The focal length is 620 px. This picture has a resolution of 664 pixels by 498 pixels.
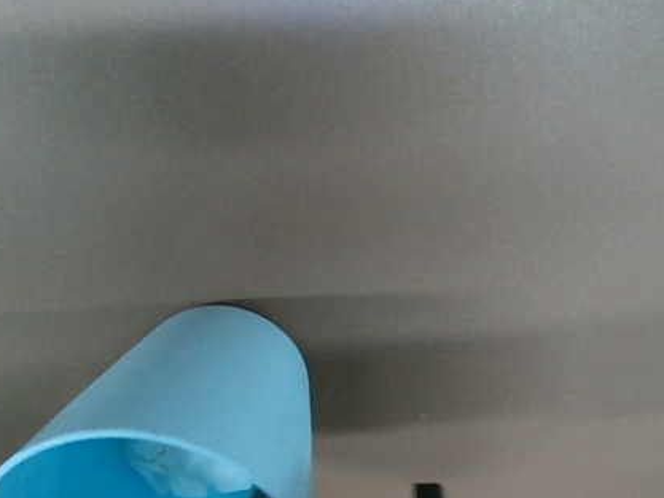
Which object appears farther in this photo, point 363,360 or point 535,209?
point 363,360

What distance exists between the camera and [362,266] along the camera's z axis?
198 mm

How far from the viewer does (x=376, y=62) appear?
0.18 meters

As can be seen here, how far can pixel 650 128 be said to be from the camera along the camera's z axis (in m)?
0.17

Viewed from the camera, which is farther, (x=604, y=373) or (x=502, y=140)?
(x=604, y=373)

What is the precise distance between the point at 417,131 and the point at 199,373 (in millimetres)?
92

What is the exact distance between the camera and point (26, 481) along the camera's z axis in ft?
0.50

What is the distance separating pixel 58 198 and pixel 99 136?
0.082 feet

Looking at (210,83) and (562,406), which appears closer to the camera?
(210,83)

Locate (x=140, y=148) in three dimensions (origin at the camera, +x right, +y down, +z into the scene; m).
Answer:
(-0.056, -0.030, 0.192)

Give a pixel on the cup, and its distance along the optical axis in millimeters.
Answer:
(195, 414), 137 millimeters

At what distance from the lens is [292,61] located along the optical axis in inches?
7.05

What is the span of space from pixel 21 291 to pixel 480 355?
15.4 cm

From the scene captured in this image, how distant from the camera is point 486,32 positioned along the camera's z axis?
6.74 inches

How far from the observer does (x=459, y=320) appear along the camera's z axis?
7.95 inches

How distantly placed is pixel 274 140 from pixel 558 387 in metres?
0.13

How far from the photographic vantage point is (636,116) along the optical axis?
175 millimetres

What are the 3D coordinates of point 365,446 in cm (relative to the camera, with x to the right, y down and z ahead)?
(1.2, 7.3, 22.2)
